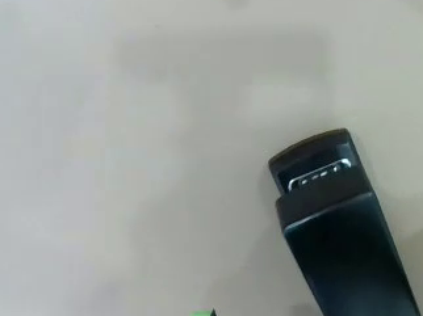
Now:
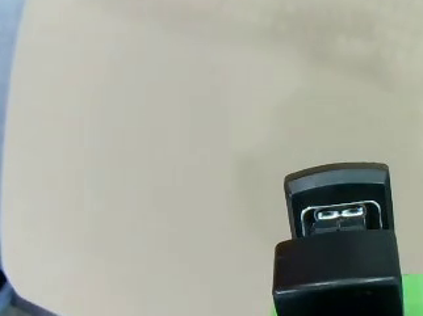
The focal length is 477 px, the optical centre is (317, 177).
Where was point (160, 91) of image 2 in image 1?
[351, 78]
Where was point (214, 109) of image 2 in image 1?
out of view
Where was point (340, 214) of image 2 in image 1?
moved
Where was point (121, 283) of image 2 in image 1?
out of view
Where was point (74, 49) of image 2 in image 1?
out of view
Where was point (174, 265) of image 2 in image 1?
out of view
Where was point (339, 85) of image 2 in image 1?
out of view
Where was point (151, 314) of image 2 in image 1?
out of view
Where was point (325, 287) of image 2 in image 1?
on the gripper
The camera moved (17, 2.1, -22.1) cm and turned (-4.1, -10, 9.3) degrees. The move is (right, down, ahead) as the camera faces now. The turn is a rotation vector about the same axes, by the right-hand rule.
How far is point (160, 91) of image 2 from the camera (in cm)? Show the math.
Match in image 1: (351, 78)
Lens distortion: too large to triangulate
Estimated depth: about 38.9 cm
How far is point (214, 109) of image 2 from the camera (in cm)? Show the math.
Match in image 1: out of view, so can't triangulate
Estimated depth: about 39.0 cm
